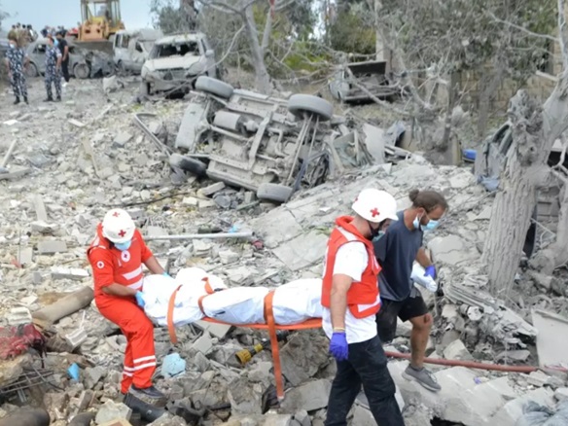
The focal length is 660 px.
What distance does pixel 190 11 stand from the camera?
19.5 metres

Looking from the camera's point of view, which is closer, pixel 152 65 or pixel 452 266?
pixel 452 266

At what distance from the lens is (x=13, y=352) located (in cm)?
463

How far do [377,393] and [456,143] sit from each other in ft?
30.6

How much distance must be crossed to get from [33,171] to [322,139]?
5.59 m

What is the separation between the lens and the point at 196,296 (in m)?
4.36

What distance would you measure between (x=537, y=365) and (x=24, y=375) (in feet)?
13.0

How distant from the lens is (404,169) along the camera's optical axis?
969cm

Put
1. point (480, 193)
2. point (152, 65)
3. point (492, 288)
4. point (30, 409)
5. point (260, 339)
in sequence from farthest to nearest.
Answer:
point (152, 65) > point (480, 193) > point (492, 288) > point (260, 339) > point (30, 409)

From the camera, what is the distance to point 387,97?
2012 cm

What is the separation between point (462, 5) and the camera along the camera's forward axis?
14255 mm

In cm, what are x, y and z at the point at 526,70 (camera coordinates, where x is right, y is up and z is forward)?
(572, 336, 1557)

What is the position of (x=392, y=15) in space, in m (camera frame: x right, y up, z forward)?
(2.44, 4.45, 14.81)

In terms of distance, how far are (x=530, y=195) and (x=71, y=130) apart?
11.0m

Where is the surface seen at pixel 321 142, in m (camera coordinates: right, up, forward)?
(0.59, 1.12, 10.44)

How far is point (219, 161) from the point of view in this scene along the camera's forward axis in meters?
11.1

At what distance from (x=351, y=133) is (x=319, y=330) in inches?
248

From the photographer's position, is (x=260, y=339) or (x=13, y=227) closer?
(x=260, y=339)

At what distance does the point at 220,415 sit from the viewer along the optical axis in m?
4.40

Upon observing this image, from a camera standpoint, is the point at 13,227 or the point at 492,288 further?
the point at 13,227

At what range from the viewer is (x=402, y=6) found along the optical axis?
15795 millimetres

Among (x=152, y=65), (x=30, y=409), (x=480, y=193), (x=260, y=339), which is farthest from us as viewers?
(x=152, y=65)

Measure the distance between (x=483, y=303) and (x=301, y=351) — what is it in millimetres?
2135
